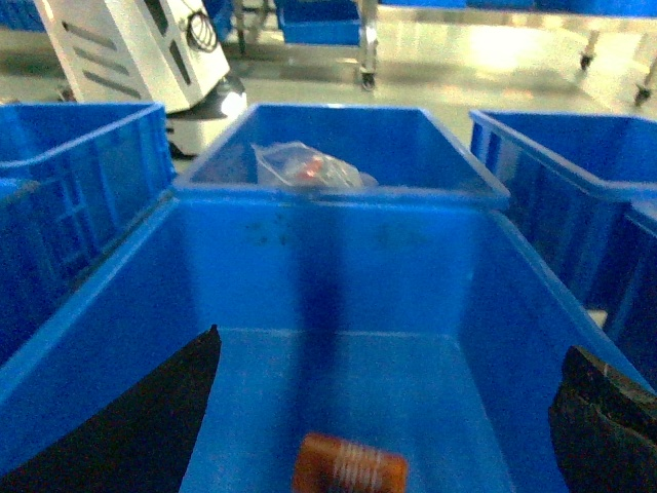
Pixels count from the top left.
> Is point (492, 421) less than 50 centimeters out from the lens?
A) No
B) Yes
B
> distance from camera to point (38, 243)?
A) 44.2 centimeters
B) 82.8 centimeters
A
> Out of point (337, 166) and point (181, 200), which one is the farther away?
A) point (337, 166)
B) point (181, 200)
A
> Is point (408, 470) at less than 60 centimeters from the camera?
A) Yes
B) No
A
